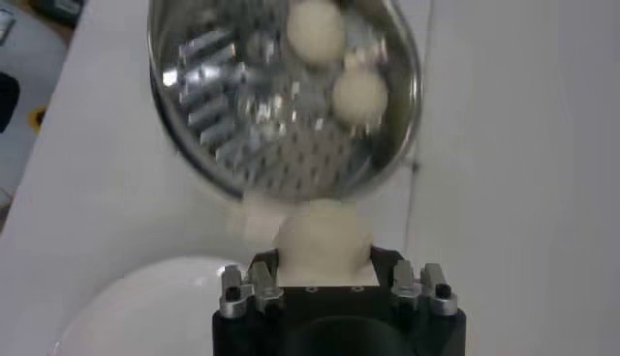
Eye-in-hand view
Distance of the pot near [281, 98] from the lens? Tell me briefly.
Depth: 38.2 cm.
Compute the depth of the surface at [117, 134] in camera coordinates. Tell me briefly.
Somewhere near 43.8 cm.
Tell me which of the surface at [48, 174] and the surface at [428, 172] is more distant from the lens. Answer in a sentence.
It's the surface at [428, 172].
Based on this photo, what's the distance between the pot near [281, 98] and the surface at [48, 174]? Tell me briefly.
~31.2 cm
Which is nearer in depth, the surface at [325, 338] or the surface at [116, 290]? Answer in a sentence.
I'd say the surface at [325, 338].
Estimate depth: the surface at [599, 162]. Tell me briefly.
About 39.0 cm from the camera.
